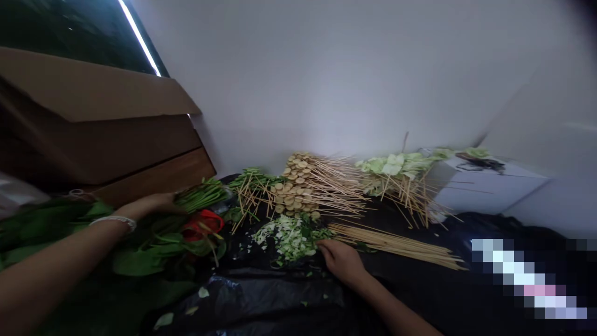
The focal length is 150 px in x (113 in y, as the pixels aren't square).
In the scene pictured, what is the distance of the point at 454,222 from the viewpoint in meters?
0.437

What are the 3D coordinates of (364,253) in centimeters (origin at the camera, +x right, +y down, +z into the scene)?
(15.2, 27.3, 36.1)

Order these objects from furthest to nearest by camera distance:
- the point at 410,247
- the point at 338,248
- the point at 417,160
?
the point at 417,160, the point at 410,247, the point at 338,248

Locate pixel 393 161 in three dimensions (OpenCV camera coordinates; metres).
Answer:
(0.317, -0.039, 0.514)

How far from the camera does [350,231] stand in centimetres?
42.3

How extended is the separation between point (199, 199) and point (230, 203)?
0.102 metres

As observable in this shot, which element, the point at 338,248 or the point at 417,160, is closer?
the point at 338,248

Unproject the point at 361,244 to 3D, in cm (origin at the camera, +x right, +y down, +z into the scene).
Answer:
(15.1, 25.9, 38.1)

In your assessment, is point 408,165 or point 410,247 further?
point 408,165

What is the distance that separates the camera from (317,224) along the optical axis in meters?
0.451

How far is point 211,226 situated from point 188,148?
0.423 m

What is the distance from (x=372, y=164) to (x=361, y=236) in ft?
1.055

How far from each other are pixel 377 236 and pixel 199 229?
475 millimetres

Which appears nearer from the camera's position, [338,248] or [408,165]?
[338,248]

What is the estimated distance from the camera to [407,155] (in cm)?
56.4

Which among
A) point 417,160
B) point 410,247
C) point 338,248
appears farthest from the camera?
point 417,160

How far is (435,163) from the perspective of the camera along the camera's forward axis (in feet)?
1.579

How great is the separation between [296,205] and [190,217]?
0.313m

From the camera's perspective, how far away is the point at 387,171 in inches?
20.08

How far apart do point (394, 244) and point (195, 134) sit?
85.2 centimetres

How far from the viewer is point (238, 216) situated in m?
0.454

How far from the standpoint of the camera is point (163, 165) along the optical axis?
20.29 inches

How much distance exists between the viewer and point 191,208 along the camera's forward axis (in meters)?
0.435
